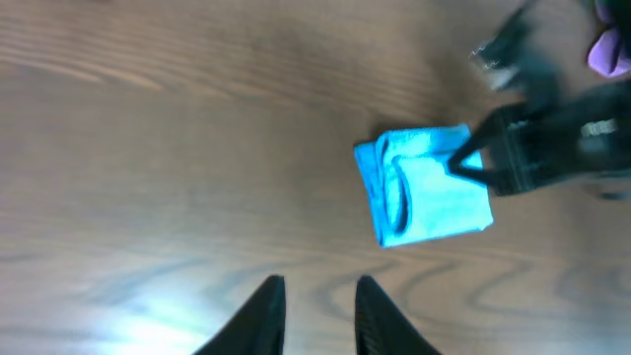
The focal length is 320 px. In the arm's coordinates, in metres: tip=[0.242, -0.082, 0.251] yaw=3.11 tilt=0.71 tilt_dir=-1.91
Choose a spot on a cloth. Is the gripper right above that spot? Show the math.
Cloth: pixel (430, 205)
Spot straight below the gripper: (254, 258)
Error right in the image ≈ 0.191 m
Error up in the image ≈ 0.060 m
Image right, in the arm's axes = (cos(yaw), sin(yaw)) = (cos(3.11), sin(3.11)) = (-1.000, 0.032)
Image up, in the arm's axes = (-sin(yaw), cos(yaw)) = (-0.032, -1.000)
Move = error right × image right + error up × image up = 0.191 × (-1.000, 0.032) + 0.060 × (-0.032, -1.000) = (-0.193, -0.054) m
Goal = tip + move = (0.242, -0.082) + (-0.193, -0.054) = (0.049, -0.136) m
Distance to move = √((-0.193)² + (-0.054)²) = 0.200 m
Lined up (within 0.02 m)? 0.200 ≥ 0.02, so no
